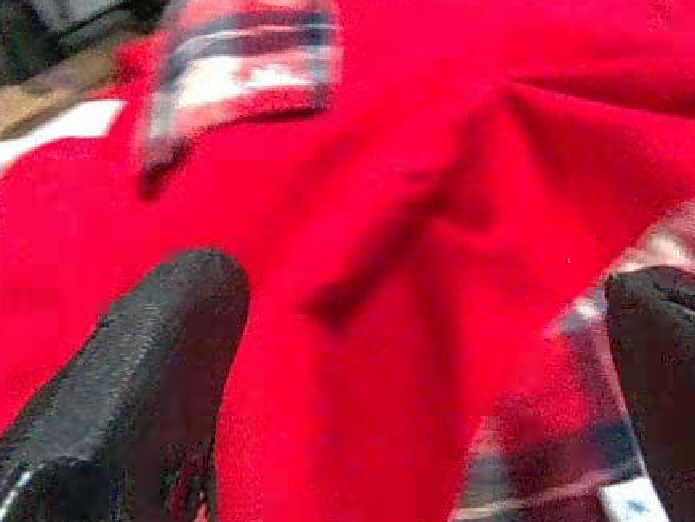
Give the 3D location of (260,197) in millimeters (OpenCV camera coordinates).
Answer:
(-25, -18, 189)

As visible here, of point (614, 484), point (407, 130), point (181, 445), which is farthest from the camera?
point (407, 130)

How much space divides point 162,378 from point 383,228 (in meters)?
0.106

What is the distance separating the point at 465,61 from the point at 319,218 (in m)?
0.074

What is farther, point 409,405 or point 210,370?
point 409,405

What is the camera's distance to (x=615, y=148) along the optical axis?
16.5cm

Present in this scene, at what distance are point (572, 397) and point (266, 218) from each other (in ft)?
0.305

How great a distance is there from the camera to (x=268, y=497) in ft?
0.472

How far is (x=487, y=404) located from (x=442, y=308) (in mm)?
27

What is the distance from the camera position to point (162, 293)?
0.268ft

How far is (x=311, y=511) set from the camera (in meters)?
0.143

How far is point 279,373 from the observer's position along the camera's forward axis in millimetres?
152

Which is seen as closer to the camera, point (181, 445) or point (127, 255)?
point (181, 445)

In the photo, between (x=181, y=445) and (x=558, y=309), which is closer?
(x=181, y=445)

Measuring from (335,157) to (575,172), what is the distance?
6.6cm

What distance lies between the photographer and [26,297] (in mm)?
223

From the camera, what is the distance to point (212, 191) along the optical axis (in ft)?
0.641

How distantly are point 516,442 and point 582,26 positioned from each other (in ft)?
0.446

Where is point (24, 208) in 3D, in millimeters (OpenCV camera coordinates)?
(-126, -20, 259)

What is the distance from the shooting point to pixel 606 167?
166 mm

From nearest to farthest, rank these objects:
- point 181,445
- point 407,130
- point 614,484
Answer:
1. point 181,445
2. point 614,484
3. point 407,130

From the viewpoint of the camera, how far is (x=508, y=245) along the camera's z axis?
0.174m

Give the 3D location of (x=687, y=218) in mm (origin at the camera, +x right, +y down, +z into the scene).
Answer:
(78, -10, 148)
